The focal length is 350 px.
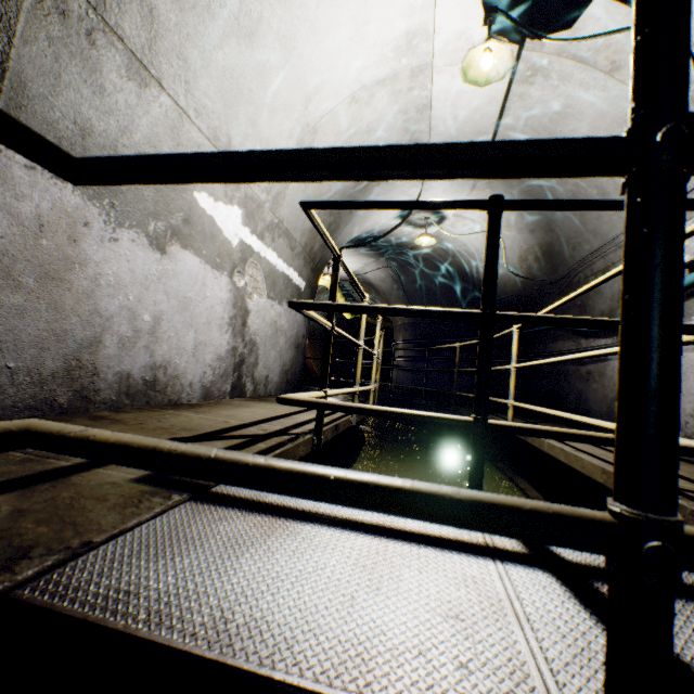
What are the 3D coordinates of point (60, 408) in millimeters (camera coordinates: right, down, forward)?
(-1677, 358, 2029)

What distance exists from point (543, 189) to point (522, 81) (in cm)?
177

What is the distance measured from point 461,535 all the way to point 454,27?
4274mm

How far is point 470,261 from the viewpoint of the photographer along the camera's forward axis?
8.14 meters

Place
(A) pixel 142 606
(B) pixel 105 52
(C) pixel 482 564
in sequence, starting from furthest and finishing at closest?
(B) pixel 105 52 > (C) pixel 482 564 > (A) pixel 142 606

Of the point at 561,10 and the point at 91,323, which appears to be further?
the point at 561,10

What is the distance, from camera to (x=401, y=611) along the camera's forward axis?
0.64 m

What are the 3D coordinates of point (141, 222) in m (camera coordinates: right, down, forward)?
(-1.45, -0.88, 2.45)

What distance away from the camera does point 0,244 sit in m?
1.67

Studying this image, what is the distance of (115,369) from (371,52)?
3.81 m

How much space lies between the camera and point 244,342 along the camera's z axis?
159 inches

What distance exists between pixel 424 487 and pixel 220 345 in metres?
3.44

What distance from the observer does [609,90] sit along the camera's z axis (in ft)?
11.3

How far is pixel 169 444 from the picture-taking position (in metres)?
0.52

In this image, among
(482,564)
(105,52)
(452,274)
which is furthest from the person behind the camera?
(452,274)

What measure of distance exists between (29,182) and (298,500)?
6.80 feet

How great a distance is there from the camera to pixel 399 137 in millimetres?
4828

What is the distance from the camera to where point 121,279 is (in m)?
2.35

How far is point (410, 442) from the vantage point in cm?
784

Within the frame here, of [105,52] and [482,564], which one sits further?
[105,52]

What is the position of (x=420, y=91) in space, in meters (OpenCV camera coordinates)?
(0.87, -3.04, 4.13)

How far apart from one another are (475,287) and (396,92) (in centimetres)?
534

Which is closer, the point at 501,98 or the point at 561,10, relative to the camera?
the point at 561,10
